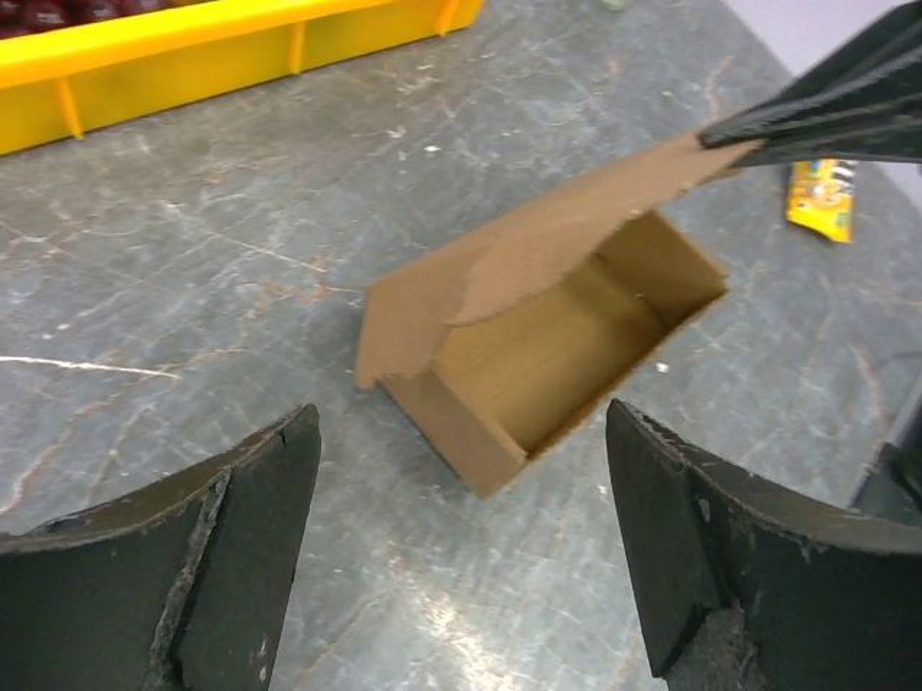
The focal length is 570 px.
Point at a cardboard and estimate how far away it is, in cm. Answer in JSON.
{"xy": [497, 339], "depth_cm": 31.6}
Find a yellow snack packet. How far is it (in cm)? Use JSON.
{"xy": [821, 195], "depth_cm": 49.3}
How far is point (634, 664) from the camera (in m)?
0.269
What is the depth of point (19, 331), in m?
0.230
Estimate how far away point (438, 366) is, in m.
0.238
